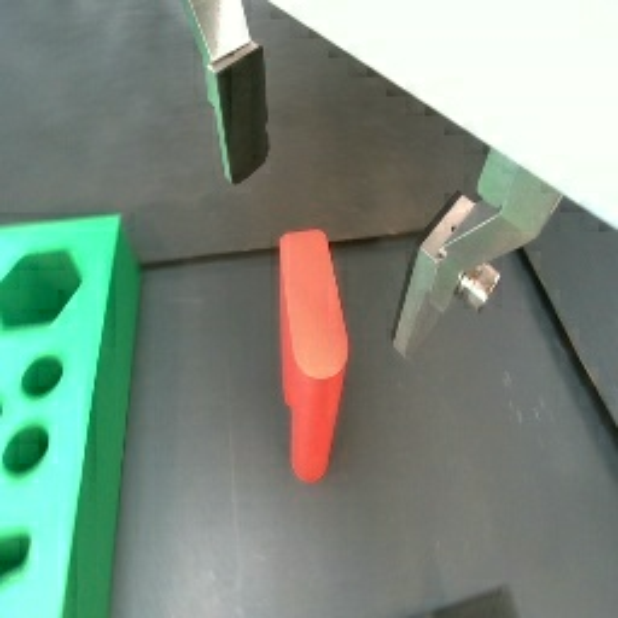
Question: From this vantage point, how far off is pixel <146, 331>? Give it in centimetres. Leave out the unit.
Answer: 27.8

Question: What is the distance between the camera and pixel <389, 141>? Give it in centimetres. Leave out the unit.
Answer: 30.4

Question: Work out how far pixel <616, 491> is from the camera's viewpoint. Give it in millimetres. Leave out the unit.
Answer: 234

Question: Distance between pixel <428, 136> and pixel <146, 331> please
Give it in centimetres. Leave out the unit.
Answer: 25.1

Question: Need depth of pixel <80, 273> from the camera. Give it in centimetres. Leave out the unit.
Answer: 25.9

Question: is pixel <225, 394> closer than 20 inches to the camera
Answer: yep

